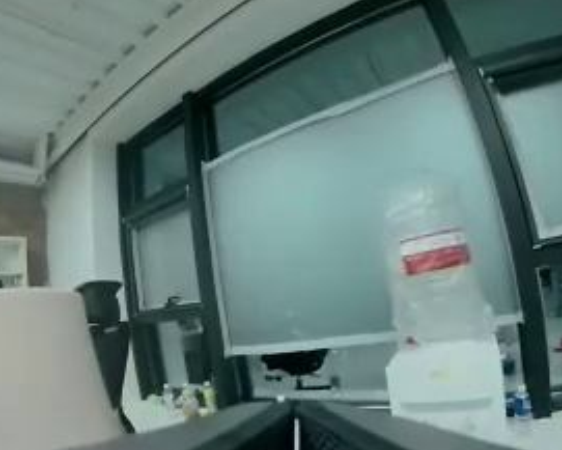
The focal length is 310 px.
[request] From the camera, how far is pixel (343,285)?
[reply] 59.5 inches
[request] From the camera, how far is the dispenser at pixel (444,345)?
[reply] 29.4 inches
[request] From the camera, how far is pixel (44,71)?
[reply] 75.9 inches
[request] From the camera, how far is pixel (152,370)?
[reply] 88.4 inches
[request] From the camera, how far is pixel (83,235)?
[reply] 90.4 inches
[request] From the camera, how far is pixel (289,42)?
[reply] 71.7 inches
